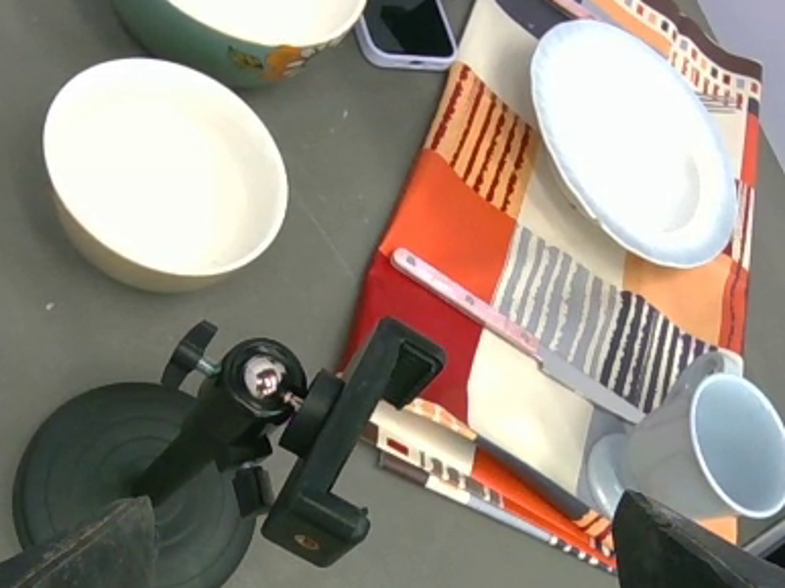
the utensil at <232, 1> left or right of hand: Left
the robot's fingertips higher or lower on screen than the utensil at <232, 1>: Lower
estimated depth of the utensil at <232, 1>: 48.4 cm
